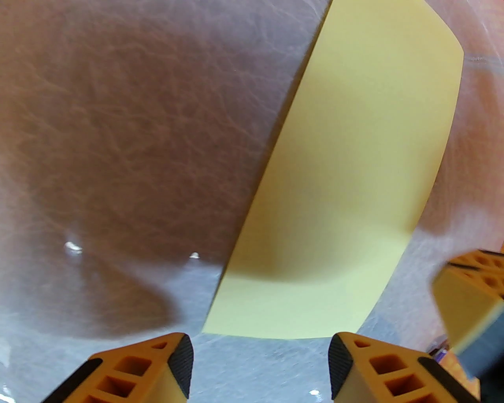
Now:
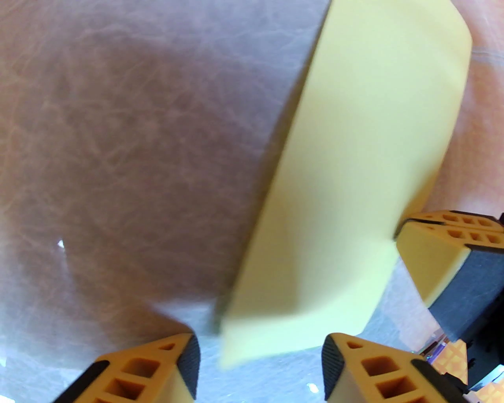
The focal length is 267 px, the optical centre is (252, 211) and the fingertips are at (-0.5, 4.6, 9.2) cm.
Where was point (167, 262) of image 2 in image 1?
[173, 246]
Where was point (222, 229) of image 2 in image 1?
[221, 219]
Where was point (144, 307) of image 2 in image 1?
[150, 287]
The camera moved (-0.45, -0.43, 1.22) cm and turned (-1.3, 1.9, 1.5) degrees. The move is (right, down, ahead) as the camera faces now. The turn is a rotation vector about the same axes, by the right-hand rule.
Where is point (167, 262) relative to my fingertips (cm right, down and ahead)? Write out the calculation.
In image 1: (173, 246)
Lens distortion: small
Without the rotation = (173, 246) rotated by (1.3, -1.9, -1.5) degrees = (164, 242)
Shift in y = 242 − 262 = -20 px
Pixels from centre = 242 − 211 = 31 px
Depth = (focal length × move down − pixels from centre × move ahead) ÷ shift = (267 × (-0.43) − 31 × 1.22) ÷ (-20) = (-114.81 − 37.82) ÷ (-20) = -152.63 ÷ (-20) = 7.6 cm
Right of the camera ≈ -2.6 cm
Down from the camera ≈ 1.6 cm
Offset = (right, down, depth) − fingertips = (-2.6, 1.6, 7.6) − (-0.5, 4.6, 9.2) = (-2.1, -3.0, -1.6) cm
Between the fingers? no
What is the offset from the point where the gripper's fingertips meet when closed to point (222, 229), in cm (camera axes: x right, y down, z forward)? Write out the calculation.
In image 1: (221, 219)
Lens distortion: small
Without the rotation = (221, 219) rotated by (1.3, -1.9, -1.5) degrees = (212, 214)
Shift in y = 214 − 229 = -15 px
Pixels from centre = 214 − 211 = 3 px
Depth = (focal length × move down − pixels from centre × move ahead) ÷ shift = (267 × (-0.43) − 3 × 1.22) ÷ (-15) = (-114.81 − 3.66) ÷ (-15) = -118.47 ÷ (-15) = 7.9 cm
Right of the camera = (x − centre x) × depth ÷ focal length = (222 − 252) × 7.9 ÷ 267 = -0.9 cm
Down from the camera = (y − centre y) × depth ÷ focal length = (229 − 211) × 7.9 ÷ 267 = 0.5 cm
Offset = (right, down, depth) − fingertips = (-0.9, 0.5, 7.9) − (-0.5, 4.6, 9.2) = (-0.4, -4.1, -1.3) cm
Between the fingers? no
